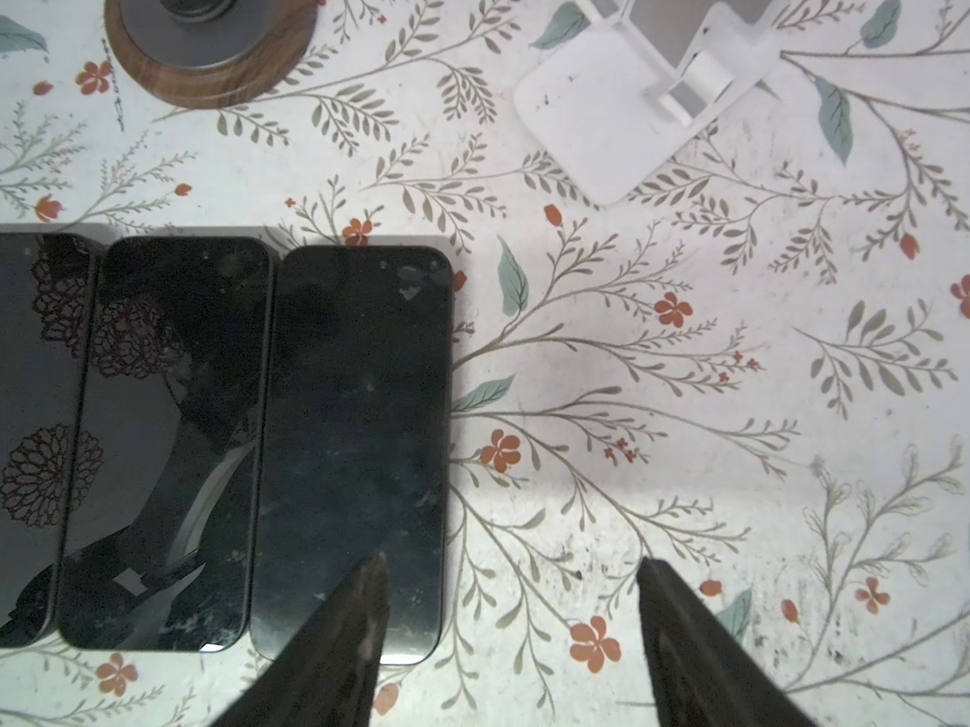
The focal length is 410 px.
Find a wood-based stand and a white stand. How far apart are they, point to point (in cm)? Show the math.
Wood-based stand: pixel (207, 46), depth ≈ 18.0 cm
White stand: pixel (617, 117), depth ≈ 17.8 cm
Offset in the image plane ≈ 18.1 cm
Depth offset = 18.0 - 17.8 = 0.2 cm
Total distance = √(offset in the image plane² + depth offset²) = √(18.1² + 0.2²) = 18.1 cm
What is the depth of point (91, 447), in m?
0.157
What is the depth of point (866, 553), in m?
0.162
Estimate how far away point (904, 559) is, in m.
0.162
